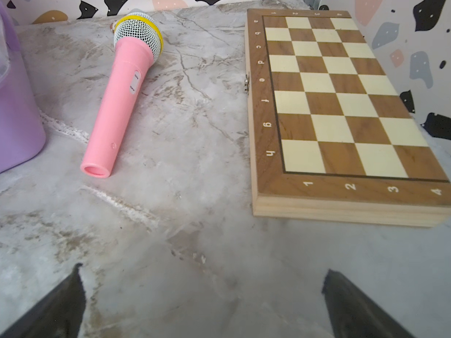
1. 250 mm forward along the gripper axis — would that still leave it short of the chessboard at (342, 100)? Write 1 for yes and 0 for no.
0
2. How much more must the gripper move forward for its fingers to be level with the pink microphone? In mm, please.
approx. 152 mm
3. I need to point straight at the chessboard. How much left/right, how much up/down? In mm, please.
110 mm to the right / 30 mm up
